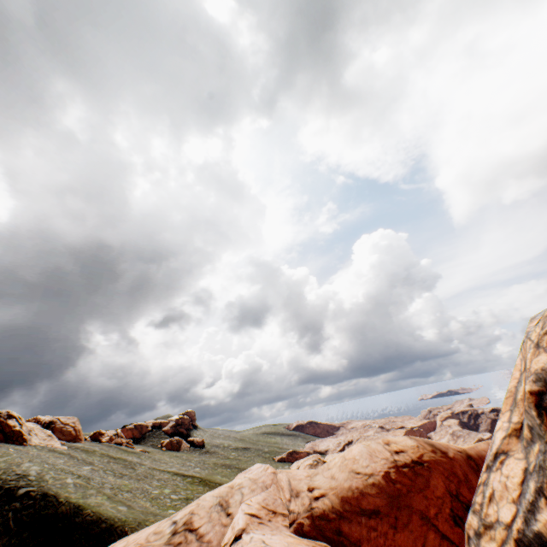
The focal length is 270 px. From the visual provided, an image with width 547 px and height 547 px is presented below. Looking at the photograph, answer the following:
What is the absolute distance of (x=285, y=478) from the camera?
17016mm

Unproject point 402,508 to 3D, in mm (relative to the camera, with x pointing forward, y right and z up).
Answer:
(12992, 6110, -11145)

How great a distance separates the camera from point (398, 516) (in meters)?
12.8

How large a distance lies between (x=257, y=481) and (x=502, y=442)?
44.7 ft

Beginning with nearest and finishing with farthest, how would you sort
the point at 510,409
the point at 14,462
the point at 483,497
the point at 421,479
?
1. the point at 483,497
2. the point at 510,409
3. the point at 421,479
4. the point at 14,462

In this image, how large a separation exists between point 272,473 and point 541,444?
1468cm

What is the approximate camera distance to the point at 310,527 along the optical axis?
42.9ft

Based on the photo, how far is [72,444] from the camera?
5925 cm

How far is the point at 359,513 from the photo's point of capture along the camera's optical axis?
42.9ft

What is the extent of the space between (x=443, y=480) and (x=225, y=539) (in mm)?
10967

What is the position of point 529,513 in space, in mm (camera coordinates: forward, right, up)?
(7188, 6727, -6300)

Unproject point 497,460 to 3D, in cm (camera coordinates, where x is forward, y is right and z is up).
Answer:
(908, 745, -620)

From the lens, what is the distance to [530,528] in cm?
695

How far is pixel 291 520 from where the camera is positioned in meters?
13.8

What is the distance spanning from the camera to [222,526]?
555 inches

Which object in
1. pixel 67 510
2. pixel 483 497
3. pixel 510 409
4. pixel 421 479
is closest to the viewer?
pixel 483 497

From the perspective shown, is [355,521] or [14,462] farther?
[14,462]

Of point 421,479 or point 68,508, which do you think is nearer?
point 421,479

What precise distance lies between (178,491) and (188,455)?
3376 cm

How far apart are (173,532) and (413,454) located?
13.3 metres

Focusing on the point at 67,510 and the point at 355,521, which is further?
the point at 67,510

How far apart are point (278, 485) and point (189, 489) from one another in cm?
4614

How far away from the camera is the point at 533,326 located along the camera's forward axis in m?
11.4
